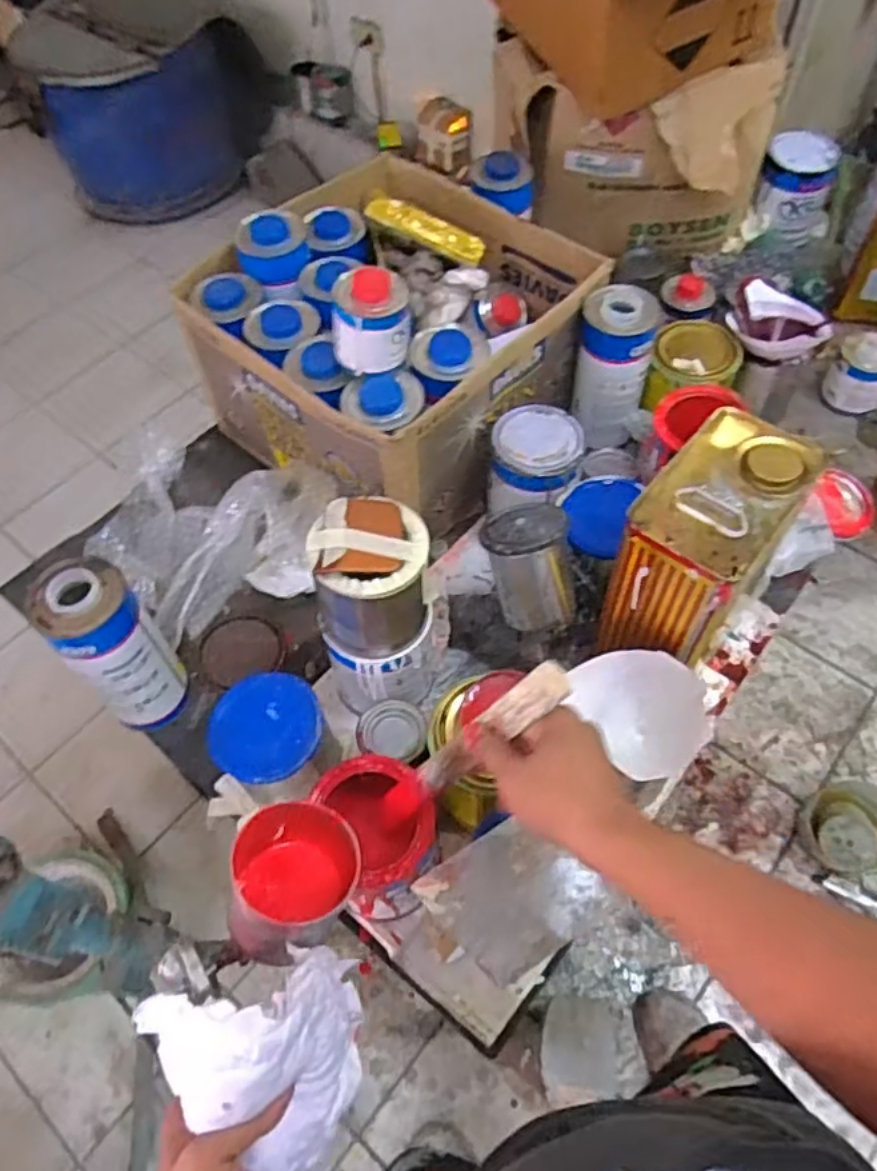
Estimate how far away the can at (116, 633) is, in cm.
73.1
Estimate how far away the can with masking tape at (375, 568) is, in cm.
66.6
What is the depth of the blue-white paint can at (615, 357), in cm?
91.0
